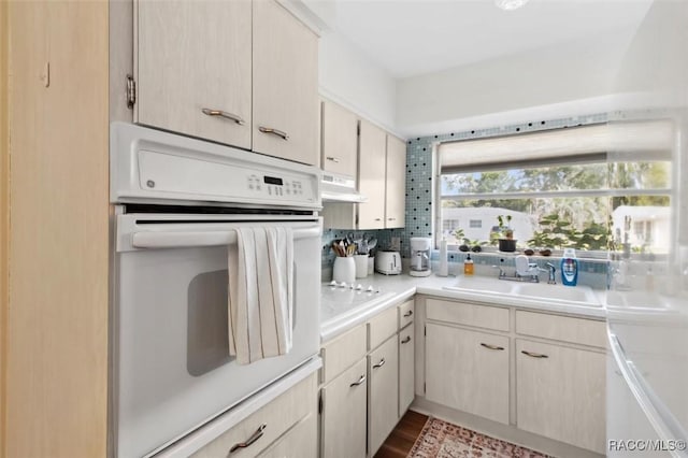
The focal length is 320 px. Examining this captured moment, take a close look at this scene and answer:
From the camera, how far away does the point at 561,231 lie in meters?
2.35

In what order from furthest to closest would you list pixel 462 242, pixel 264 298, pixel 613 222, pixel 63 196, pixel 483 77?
pixel 462 242 > pixel 483 77 > pixel 613 222 > pixel 264 298 > pixel 63 196

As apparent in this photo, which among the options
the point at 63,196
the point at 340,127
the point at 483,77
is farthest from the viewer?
the point at 483,77

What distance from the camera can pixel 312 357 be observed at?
1.12 meters

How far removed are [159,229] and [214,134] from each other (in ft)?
0.87

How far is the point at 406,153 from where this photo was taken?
2854 millimetres

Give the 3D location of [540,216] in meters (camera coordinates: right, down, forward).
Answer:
(1.48, -0.09, 2.43)

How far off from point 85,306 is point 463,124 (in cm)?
245

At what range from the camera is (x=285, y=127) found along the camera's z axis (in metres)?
0.99

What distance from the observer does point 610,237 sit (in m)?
1.17

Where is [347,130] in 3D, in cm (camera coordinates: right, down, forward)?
(2, -57, 188)

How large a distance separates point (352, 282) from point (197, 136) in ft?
5.12

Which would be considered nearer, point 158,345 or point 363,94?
point 158,345

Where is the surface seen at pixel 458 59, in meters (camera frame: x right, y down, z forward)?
(0.77, -1.14, 2.16)

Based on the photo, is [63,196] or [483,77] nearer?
[63,196]

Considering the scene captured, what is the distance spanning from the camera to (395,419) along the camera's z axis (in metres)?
1.87

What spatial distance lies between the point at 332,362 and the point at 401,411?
935 millimetres

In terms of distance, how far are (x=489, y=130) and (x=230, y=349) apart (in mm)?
2528

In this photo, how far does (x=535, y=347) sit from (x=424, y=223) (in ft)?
4.21

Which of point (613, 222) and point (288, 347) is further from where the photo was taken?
point (613, 222)

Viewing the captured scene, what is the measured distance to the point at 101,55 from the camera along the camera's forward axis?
23.1 inches

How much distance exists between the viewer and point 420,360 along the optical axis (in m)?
2.12

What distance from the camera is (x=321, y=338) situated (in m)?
1.22
